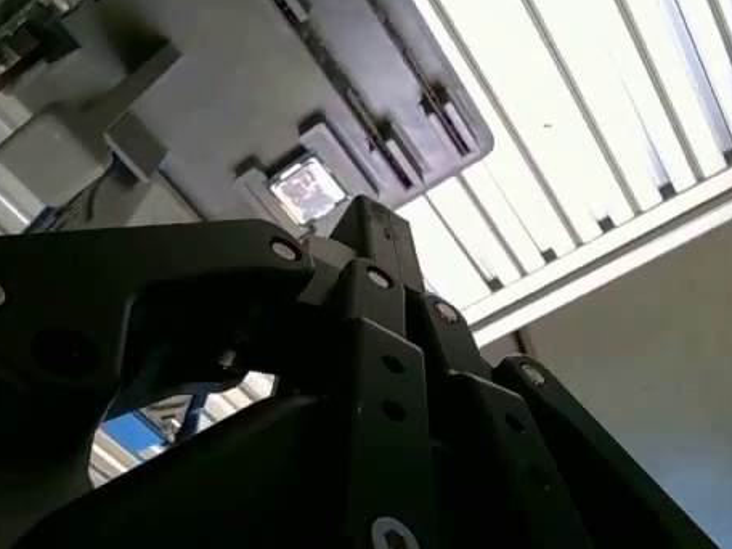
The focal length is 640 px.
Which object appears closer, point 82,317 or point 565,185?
point 82,317

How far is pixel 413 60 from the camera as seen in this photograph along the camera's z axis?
33.3 centimetres

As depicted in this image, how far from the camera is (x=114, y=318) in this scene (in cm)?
7.7

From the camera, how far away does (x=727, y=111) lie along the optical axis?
0.36 meters

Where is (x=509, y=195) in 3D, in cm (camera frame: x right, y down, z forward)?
(8.8, -4.9, 38.9)

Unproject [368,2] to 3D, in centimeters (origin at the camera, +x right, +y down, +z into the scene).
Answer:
(0.1, -13.9, 31.8)

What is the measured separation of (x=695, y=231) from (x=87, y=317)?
0.41 metres

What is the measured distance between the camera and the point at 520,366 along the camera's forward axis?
0.12m

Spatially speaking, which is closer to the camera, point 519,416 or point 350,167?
point 519,416

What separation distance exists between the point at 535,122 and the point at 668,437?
830 mm

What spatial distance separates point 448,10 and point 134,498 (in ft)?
1.04

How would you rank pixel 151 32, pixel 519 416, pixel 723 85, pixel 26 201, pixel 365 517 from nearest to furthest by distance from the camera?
pixel 365 517 → pixel 519 416 → pixel 151 32 → pixel 723 85 → pixel 26 201

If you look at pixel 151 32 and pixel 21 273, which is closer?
pixel 21 273

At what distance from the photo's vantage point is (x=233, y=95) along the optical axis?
34.4cm

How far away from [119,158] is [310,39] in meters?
0.12

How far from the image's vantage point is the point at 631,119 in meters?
0.36

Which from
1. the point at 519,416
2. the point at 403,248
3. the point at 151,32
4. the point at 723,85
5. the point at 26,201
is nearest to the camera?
the point at 519,416

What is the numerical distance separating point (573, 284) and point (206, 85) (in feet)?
0.87

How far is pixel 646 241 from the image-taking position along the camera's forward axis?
1.338 feet

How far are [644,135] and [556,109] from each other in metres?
0.06

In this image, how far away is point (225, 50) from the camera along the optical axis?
0.33 metres

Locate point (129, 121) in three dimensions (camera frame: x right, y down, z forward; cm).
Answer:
(-13.0, -8.4, 34.2)

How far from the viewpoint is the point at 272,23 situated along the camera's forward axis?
0.32m
